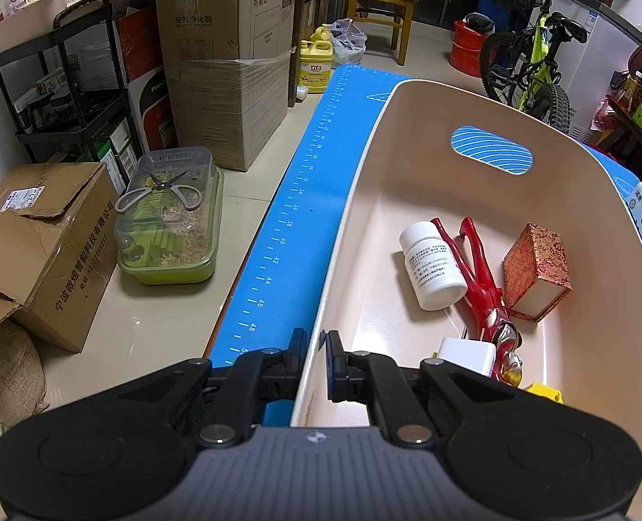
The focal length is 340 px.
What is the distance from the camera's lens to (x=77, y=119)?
605mm

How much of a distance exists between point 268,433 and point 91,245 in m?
0.747

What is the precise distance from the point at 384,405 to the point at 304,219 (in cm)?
22.1

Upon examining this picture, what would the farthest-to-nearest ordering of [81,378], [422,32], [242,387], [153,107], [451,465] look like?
[422,32], [153,107], [81,378], [242,387], [451,465]

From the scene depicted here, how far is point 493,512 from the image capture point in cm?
3.6

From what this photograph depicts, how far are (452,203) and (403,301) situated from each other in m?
0.117

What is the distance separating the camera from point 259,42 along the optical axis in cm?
72.2

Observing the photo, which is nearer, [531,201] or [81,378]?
[531,201]

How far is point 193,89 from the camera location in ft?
2.516

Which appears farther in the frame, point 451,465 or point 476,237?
point 476,237

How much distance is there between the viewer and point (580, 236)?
0.223 meters

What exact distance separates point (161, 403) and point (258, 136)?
99.3cm

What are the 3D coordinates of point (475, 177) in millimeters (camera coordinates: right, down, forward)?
(141, -75, 276)

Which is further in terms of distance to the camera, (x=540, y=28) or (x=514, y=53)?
(x=514, y=53)

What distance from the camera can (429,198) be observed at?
298mm

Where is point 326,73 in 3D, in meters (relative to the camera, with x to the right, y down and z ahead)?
(0.026, -0.775, 1.234)

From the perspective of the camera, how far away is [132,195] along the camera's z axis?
2.161ft

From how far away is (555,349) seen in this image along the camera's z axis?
0.220 meters

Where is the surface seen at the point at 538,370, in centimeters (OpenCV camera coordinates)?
(17.4, 8.8, 21.6)

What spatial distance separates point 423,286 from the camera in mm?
222

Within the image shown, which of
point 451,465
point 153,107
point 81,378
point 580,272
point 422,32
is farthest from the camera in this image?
point 422,32

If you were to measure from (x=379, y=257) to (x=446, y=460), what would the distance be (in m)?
0.216

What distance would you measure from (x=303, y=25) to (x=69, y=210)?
45.17 inches
